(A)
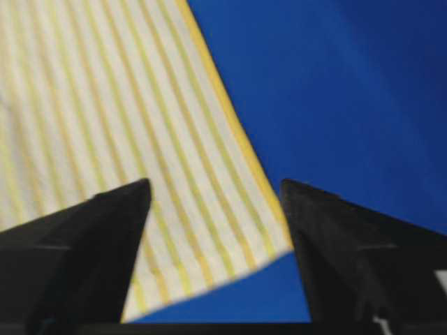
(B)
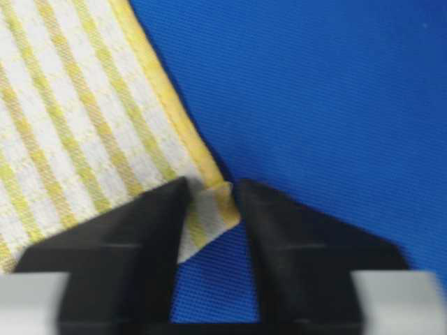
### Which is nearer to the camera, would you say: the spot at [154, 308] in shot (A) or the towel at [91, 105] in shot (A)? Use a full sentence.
Between the spot at [154, 308] in shot (A) and the towel at [91, 105] in shot (A), the one that comes first in depth is the spot at [154, 308] in shot (A).

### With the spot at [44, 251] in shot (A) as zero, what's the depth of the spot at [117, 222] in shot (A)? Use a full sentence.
Behind the spot at [44, 251] in shot (A), at a greater camera distance, sits the spot at [117, 222] in shot (A), by 3.6 centimetres.

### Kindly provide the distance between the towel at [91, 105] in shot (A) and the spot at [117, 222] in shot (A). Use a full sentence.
Measured in 3D, the distance from the towel at [91, 105] in shot (A) to the spot at [117, 222] in shot (A) is 20.4 centimetres.

